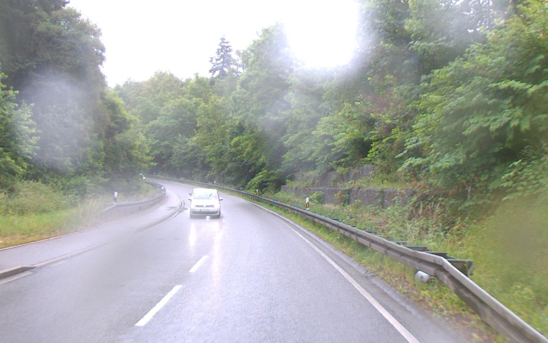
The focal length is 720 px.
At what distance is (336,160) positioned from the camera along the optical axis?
42.9 m

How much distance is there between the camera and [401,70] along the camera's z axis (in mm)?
24834

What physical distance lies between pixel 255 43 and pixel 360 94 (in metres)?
35.4

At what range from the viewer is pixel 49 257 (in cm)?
1720

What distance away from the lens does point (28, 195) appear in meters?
36.6

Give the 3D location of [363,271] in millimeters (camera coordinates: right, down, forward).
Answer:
(1863, 1967, 14807)

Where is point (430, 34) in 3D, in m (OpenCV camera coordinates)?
(5.34, -4.44, 24.48)

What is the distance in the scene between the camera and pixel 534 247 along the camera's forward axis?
11709 mm

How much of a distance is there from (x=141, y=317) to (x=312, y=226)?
22.6 m

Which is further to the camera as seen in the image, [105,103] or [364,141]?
[105,103]

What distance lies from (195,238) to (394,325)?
18405 mm

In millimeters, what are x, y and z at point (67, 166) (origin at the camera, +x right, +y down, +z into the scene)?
(-12490, -272, 44304)

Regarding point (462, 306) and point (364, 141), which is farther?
point (364, 141)

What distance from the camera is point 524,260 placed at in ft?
37.4

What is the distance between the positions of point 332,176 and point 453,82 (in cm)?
2274

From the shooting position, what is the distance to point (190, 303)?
34.1 feet

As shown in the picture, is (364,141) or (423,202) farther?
(364,141)

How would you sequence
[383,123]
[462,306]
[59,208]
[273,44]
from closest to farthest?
1. [462,306]
2. [383,123]
3. [59,208]
4. [273,44]

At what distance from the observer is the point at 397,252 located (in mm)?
12978

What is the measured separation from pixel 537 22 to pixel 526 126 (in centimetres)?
330

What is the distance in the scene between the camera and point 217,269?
49.9ft

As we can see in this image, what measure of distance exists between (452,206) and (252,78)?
56305 millimetres

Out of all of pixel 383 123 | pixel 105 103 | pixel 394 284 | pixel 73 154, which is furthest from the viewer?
pixel 105 103
